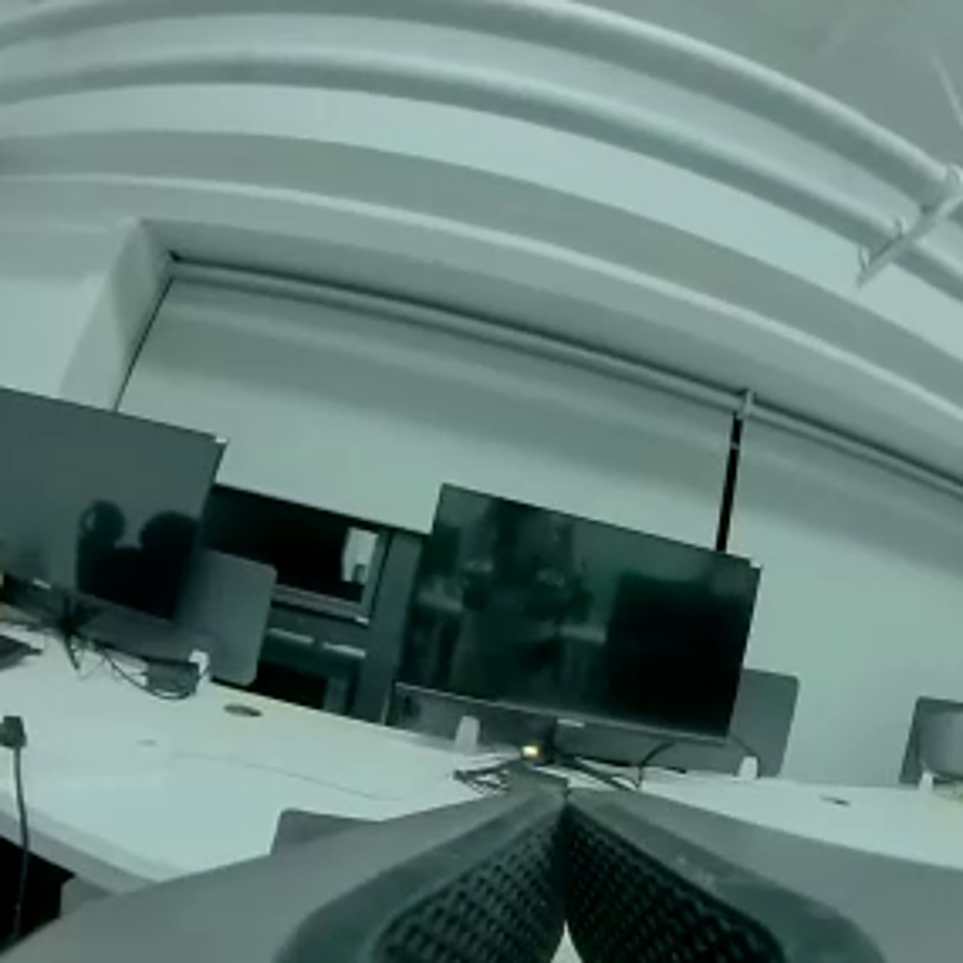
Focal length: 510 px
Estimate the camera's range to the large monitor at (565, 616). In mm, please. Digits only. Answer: 854
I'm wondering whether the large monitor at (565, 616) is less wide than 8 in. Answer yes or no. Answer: no
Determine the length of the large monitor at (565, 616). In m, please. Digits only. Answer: 0.599
